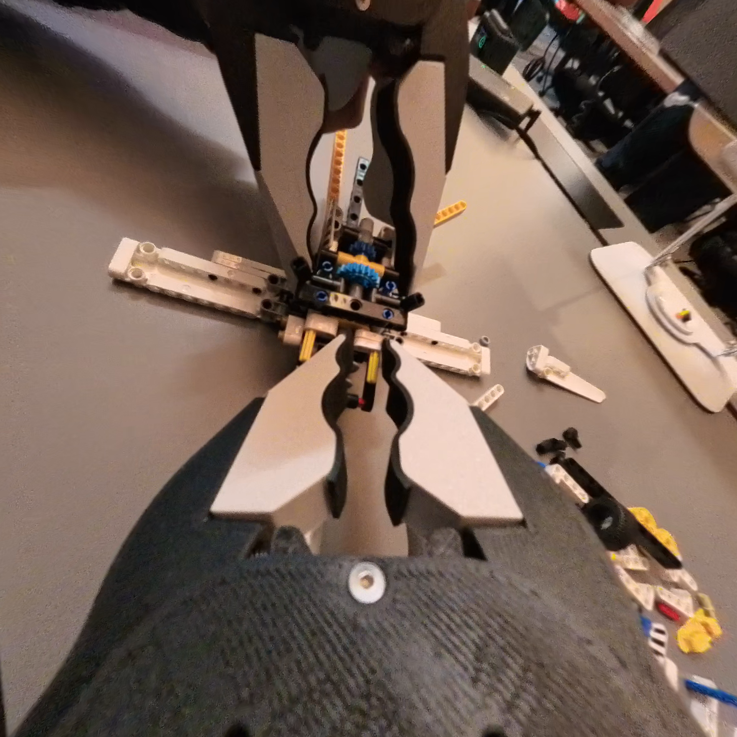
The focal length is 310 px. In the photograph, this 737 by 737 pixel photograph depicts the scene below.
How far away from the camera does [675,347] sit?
0.361 metres

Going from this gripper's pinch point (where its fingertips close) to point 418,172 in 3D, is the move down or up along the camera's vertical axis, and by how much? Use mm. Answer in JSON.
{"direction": "up", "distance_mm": 76}

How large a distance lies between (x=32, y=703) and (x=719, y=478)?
479mm

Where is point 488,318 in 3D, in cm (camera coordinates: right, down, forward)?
(10.2, -4.2, 26.2)

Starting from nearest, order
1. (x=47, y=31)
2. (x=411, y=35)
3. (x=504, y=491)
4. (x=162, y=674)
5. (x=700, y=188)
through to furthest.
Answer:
(x=162, y=674)
(x=504, y=491)
(x=411, y=35)
(x=47, y=31)
(x=700, y=188)

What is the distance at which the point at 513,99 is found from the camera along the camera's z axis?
427 mm

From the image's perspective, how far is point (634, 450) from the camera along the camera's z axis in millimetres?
263

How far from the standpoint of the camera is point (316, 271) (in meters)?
0.149

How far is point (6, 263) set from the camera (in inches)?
5.72

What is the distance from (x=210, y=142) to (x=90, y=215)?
0.105 m

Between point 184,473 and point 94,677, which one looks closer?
point 94,677

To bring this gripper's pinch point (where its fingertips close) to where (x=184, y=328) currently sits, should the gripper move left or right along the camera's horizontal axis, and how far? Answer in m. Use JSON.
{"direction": "left", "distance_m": 0.098}

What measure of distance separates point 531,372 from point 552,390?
23 mm

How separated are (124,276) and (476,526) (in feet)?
0.623

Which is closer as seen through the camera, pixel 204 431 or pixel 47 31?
pixel 204 431

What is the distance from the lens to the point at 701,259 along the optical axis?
60.03 inches

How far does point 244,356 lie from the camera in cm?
17.0

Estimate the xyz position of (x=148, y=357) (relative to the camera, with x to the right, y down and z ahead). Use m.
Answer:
(-0.108, -0.006, 0.152)

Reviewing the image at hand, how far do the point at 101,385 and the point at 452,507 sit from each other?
15.9cm

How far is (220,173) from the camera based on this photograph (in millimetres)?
217

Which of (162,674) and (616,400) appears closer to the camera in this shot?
(162,674)

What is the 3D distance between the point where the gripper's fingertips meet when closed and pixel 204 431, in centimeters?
9.1

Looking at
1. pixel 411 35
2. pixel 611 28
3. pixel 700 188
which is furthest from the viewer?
pixel 611 28

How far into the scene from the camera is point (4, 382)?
0.128m

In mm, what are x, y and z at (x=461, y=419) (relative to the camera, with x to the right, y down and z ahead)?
(27, 15, 88)

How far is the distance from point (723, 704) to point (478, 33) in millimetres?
811

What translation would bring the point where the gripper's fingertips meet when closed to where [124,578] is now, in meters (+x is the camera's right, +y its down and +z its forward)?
(-0.042, 0.051, -0.099)
